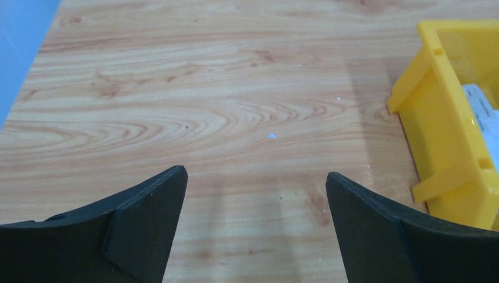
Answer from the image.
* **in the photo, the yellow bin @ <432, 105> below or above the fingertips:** Above
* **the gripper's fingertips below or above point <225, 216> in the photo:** Above
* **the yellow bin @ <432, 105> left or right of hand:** Right
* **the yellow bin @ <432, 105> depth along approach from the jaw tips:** 70 millimeters
